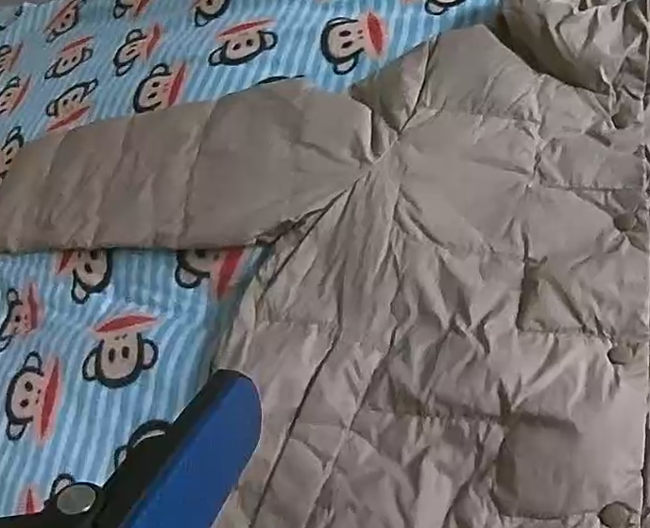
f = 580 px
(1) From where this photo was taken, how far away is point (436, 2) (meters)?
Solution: 0.564 m
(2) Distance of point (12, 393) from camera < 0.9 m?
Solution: yes
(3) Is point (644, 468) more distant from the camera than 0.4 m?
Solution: no
